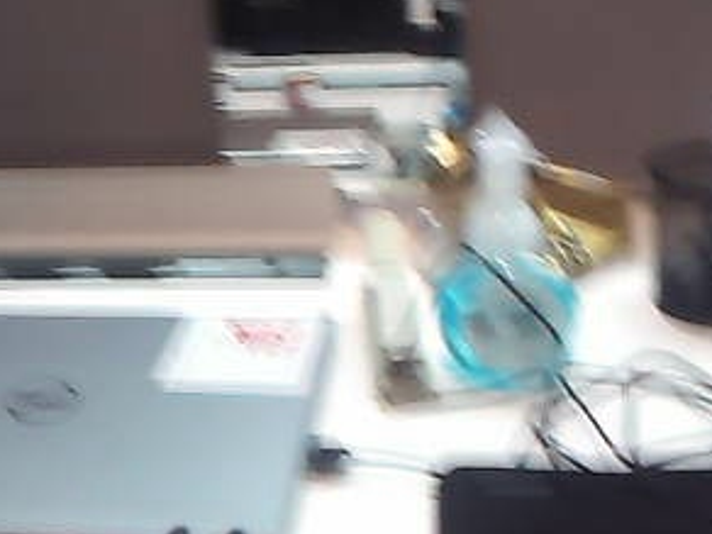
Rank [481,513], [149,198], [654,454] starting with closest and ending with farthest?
[481,513] < [654,454] < [149,198]

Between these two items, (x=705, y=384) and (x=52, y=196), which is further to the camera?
(x=52, y=196)

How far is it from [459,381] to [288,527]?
0.178 m

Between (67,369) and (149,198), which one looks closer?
(67,369)

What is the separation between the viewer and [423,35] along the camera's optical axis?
1985 mm

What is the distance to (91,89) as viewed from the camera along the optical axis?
909 mm

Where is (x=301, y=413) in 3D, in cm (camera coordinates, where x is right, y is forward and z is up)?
(-3.1, 63.8, -8.2)

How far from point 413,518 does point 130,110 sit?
468 millimetres

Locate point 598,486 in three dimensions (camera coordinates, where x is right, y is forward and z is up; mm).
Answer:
(126, 602, -113)

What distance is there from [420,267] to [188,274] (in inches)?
7.90

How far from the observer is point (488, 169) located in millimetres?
653

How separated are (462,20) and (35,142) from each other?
378 mm

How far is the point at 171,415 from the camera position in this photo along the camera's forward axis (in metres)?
0.643

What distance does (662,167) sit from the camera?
0.753 meters

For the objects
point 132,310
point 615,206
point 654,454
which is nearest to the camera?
point 654,454

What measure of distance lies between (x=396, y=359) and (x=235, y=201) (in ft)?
0.911

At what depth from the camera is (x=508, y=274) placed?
664 mm

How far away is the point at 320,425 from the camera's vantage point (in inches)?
26.24

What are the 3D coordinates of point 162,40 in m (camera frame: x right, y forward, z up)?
(-0.158, 0.882, 0.184)

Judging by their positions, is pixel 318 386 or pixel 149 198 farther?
pixel 149 198

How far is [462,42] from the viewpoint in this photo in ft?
2.829

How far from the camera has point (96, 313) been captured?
29.84 inches

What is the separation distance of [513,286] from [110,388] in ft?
0.811
